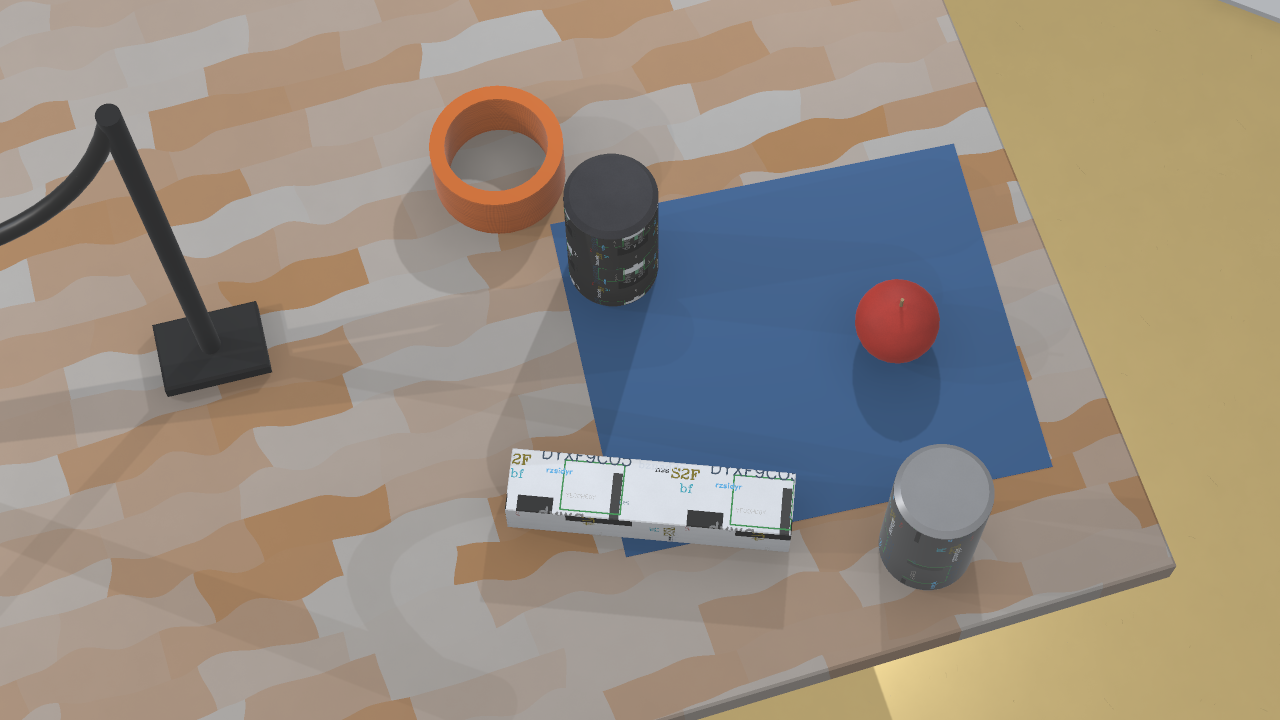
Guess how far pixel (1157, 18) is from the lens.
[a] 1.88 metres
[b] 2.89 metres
b
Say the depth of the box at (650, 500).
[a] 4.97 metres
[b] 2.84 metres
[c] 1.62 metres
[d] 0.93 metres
c
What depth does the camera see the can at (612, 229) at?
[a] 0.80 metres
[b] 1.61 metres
b
